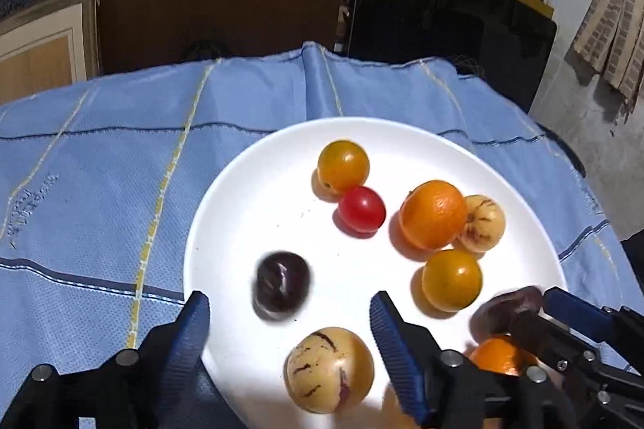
The striped melon seen at [485, 223] would vanish from the frame earliest under a pan in which direction, left or right?
left

After the striped melon seen at [485, 223] and the red tomato seen at [362, 209] trade places, the striped melon seen at [485, 223] ends up on which side of where it started in the image, left or right?
left

Which direction of camera yaw, left or right, would take the blue cloth seen at [65, 190] farther from the middle of the image?
right

